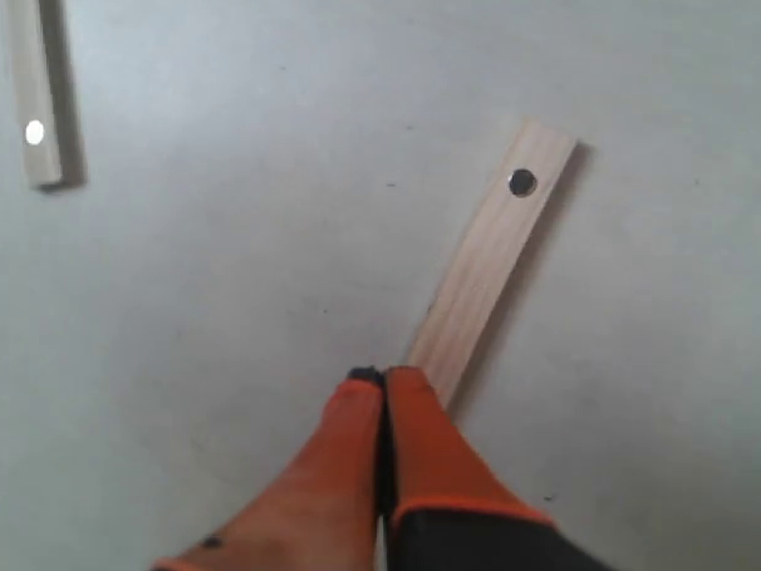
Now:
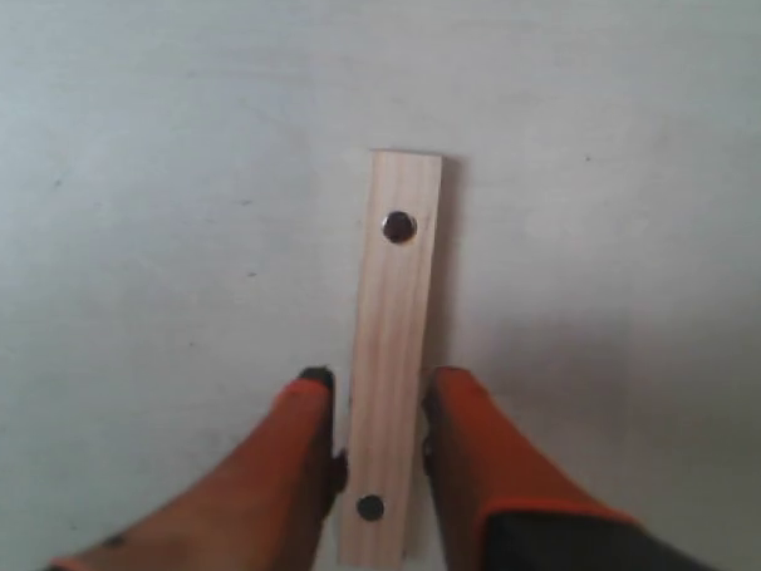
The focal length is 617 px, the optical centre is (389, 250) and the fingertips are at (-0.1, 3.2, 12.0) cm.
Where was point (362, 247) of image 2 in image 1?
[485, 191]
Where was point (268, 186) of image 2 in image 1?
[430, 120]
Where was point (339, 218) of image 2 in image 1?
[476, 163]
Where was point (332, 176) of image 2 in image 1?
[483, 128]
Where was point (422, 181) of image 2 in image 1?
[555, 152]
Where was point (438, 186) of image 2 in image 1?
[566, 161]
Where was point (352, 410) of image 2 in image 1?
[428, 317]
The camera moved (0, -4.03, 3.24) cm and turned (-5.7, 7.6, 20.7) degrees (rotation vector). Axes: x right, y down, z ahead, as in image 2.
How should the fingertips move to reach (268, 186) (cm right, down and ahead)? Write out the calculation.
Match in image 1: (430, 120)
Lens distortion: small
With the camera's turn undone = (430, 120) rotated by (5.7, -7.6, -20.7) degrees = (288, 63)
Parallax in y = 63 - 186 = -123 px
Pixels from centre = 63 - 250 = -187 px
Depth = (focal length · move down - pixels from centre · move ahead) / parallax = (617 · (-4.03) - (-187) · 3.24) / (-123) = (-2486.51 - (-605.88)) / (-123) = -1880.63 / (-123) = 15.3 cm
Right of the camera = (x - centre x) · depth / focal length = (268 - 389) · 15.3 / 617 = -3.0 cm
Down from the camera = (y - centre y) · depth / focal length = (186 - 250) · 15.3 / 617 = -1.6 cm
Offset = (right, down, depth) - fingertips = (-3.0, -1.6, 15.3) - (-0.1, 3.2, 12.0) = (-2.9, -4.8, 3.3) cm
Would the fingertips close on that exact spot? no
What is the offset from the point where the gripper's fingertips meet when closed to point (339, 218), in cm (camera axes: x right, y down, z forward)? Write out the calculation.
Match in image 1: (476, 163)
Lens distortion: small
With the camera's turn undone = (476, 163) rotated by (5.7, -7.6, -20.7) degrees = (348, 90)
Parallax in y = 90 - 218 = -128 px
Pixels from centre = 90 - 250 = -160 px
Depth = (focal length · move down - pixels from centre · move ahead) / parallax = (617 · (-4.03) - (-160) · 3.24) / (-128) = (-2486.51 - (-518.4)) / (-128) = -1968.11 / (-128) = 15.4 cm
Right of the camera = (x - centre x) · depth / focal length = (339 - 389) · 15.4 / 617 = -1.2 cm
Down from the camera = (y - centre y) · depth / focal length = (218 - 250) · 15.4 / 617 = -0.8 cm
Offset = (right, down, depth) - fingertips = (-1.2, -0.8, 15.4) - (-0.1, 3.2, 12.0) = (-1.1, -4.0, 3.4) cm
Would the fingertips close on that exact spot? no
